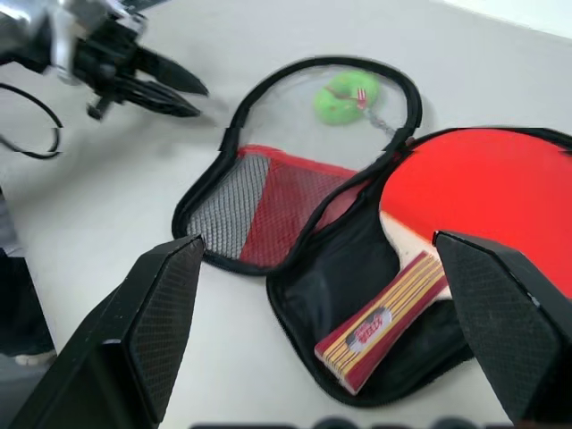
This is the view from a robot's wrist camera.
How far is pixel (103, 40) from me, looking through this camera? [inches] 11.5 in
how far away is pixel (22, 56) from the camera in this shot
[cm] 28.1 cm
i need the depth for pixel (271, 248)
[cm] 26.4 cm
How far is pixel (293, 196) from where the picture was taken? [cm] 29.0 cm
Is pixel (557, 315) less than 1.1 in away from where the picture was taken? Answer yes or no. no
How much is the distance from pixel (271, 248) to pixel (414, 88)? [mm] 217 mm
